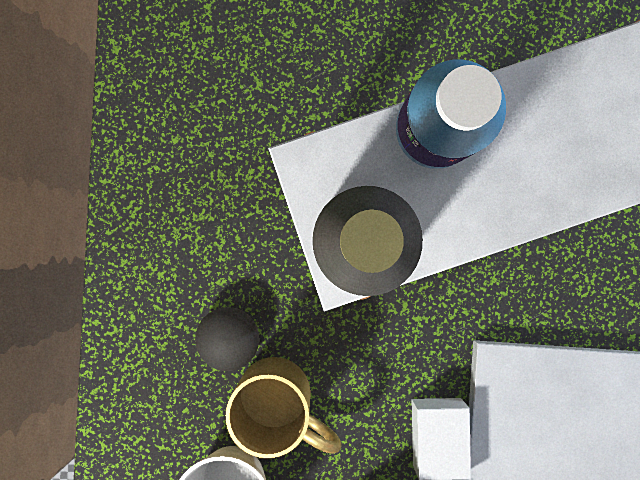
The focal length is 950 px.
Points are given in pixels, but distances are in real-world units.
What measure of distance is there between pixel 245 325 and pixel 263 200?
121 millimetres

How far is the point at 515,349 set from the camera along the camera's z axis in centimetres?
84.8

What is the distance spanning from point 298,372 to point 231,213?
0.158m

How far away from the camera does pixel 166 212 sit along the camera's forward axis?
34.38 inches

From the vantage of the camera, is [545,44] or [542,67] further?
[545,44]

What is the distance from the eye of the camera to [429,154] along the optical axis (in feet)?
1.712

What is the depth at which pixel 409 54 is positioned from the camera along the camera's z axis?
0.873m

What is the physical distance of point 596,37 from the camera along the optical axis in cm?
58.9

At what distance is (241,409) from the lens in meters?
0.852

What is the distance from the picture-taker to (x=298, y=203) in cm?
58.9

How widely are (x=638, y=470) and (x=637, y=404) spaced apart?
5.9 cm

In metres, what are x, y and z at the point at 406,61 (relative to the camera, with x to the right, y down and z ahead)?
(0.079, -0.164, 0.873)

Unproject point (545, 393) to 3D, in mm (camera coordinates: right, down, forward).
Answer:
(201, 137, 848)

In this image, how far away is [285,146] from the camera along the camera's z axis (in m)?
0.589

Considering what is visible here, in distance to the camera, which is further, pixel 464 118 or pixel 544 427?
pixel 544 427

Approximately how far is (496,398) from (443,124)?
1.421 ft

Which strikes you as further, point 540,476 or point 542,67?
point 540,476
